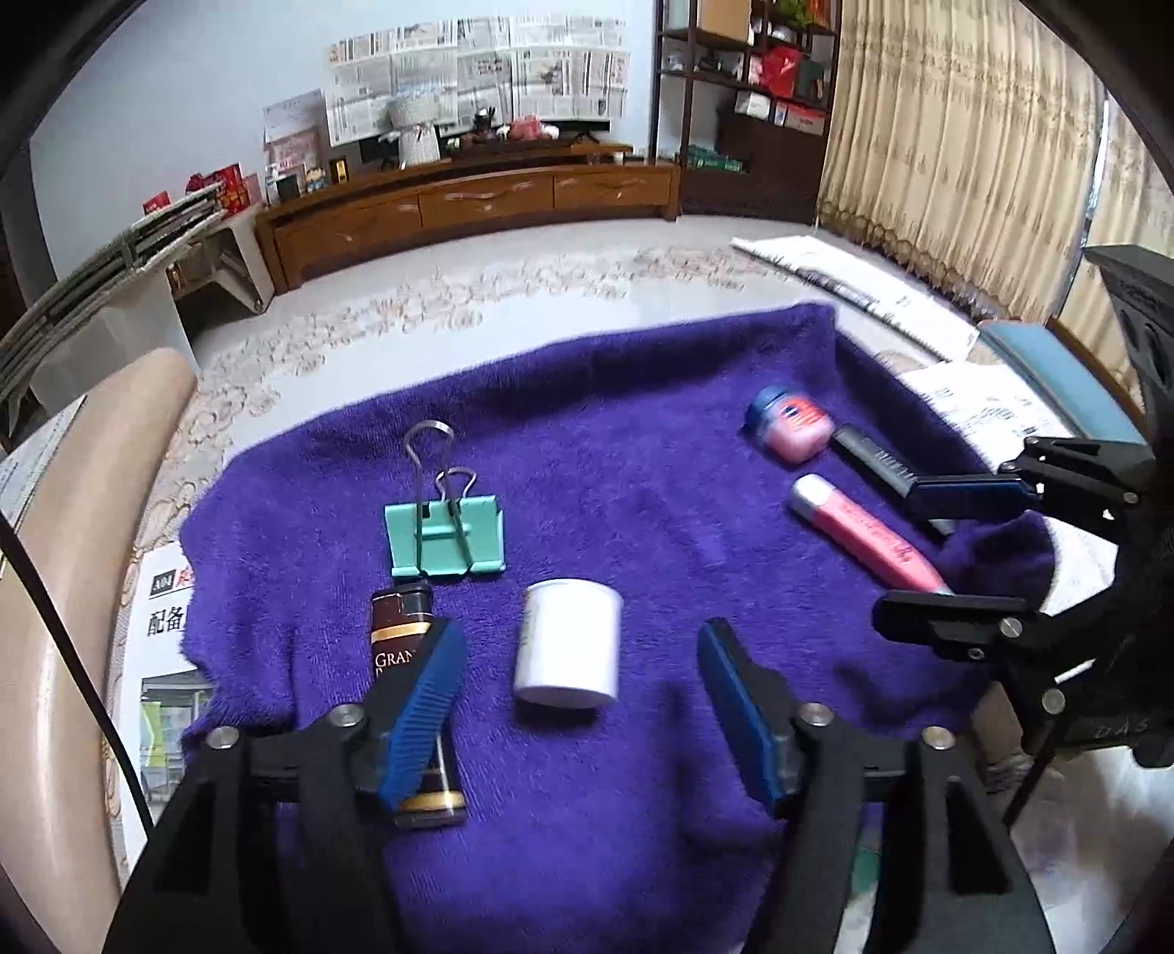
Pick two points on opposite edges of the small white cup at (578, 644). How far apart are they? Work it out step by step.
Physical size: about 2.8 cm
Edge pixels: (519, 640), (619, 647)
Size in pixels = sqrt((619 - 519)^2 + (647 - 640)^2) = 100 px
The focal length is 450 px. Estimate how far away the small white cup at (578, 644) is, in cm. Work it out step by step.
Depth = focal length * physical size / size in pixels = 450 * 2.8 / 100 = 12.6 cm
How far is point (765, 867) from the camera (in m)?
0.094
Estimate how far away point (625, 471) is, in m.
0.191
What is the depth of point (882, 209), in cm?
164.0
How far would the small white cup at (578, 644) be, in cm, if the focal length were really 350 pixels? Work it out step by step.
Depth = focal length * physical size / size in pixels = 350 * 2.8 / 100 = 9.8 cm
